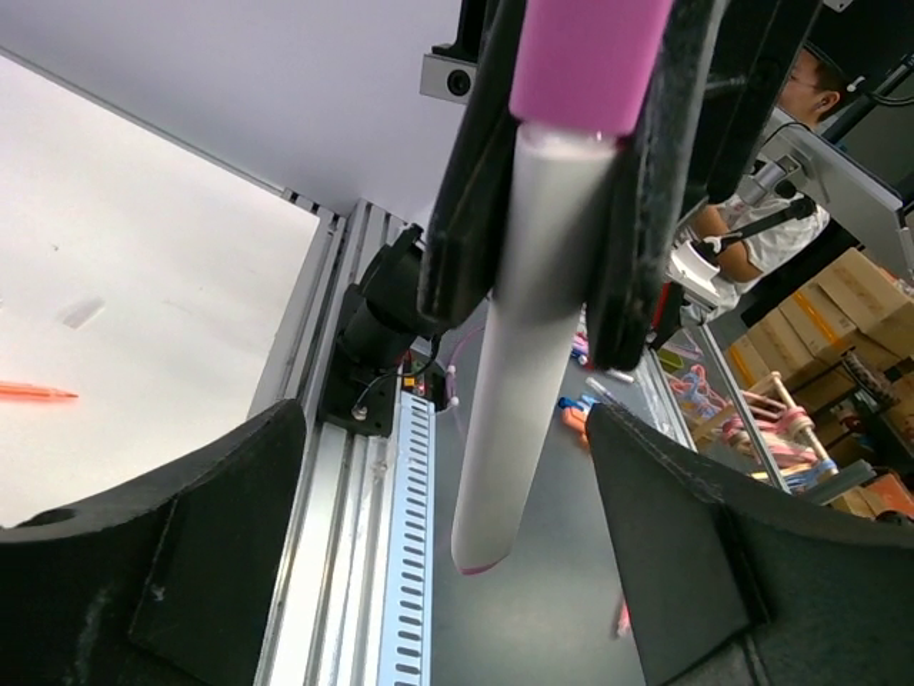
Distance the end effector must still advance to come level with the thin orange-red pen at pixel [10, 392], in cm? Estimated 12.3 cm.
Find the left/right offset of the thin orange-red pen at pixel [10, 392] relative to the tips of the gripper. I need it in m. 0.287 m to the left, approximately.
